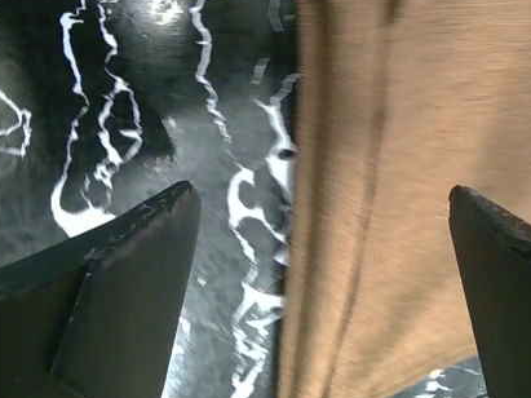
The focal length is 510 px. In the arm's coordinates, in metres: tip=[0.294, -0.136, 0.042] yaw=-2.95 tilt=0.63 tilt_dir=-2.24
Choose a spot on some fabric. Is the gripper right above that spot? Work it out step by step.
Fabric: pixel (508, 62)
Spot straight below the gripper: (281, 146)
Error right in the image ≈ 0.092 m
Error up in the image ≈ 0.020 m
Image right, in the arm's axes = (cos(yaw), sin(yaw)) = (cos(-2.95), sin(-2.95)) = (-0.982, -0.190)
Image up, in the arm's axes = (-sin(yaw), cos(yaw)) = (0.190, -0.982)
Move = error right · image right + error up · image up = 0.092 · (-0.982, -0.190) + 0.020 · (0.190, -0.982) = (-0.087, -0.037) m
Goal = tip + move = (0.294, -0.136) + (-0.087, -0.037) = (0.207, -0.173) m
Length of the move = √((-0.087)² + (-0.037)²) = 0.095 m
Lined up (within 0.02 m)? 0.095 ≥ 0.02, so no
